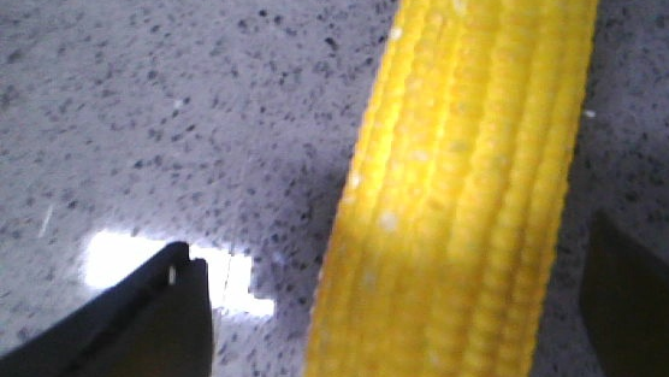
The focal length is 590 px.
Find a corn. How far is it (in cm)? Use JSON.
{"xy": [439, 258], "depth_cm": 12.3}
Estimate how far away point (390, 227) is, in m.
0.13
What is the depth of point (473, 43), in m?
0.13
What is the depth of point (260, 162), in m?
0.17
